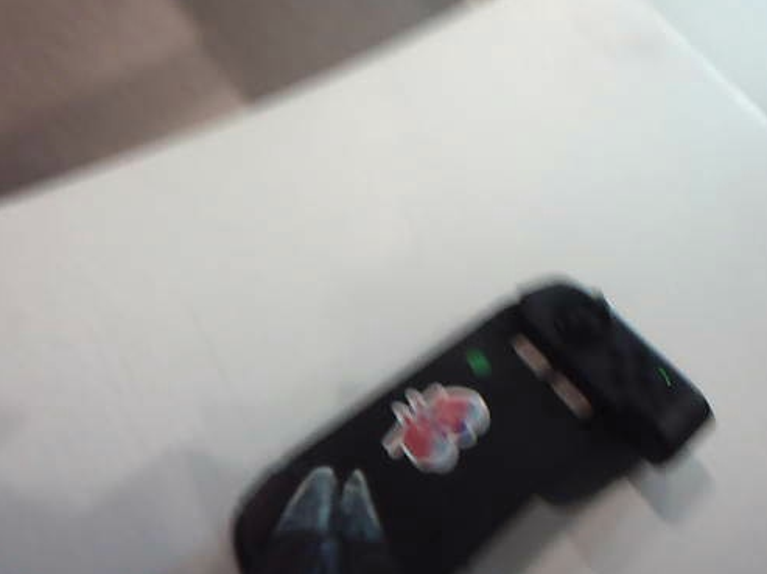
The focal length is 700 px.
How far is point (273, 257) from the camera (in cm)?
37.3
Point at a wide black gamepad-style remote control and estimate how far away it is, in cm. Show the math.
Location: (472, 462)
Edge pixels: (411, 369), (499, 528)
Size in the image = √((499 − 411)² + (528 − 369)²) = 182 px
Physical size ≈ 7.7 cm
Distance from the camera = focal length × physical size ÷ size in the image = 700 × 7.7 ÷ 182 = 29.6 cm
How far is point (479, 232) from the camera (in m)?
0.42
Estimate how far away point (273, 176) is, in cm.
39.9
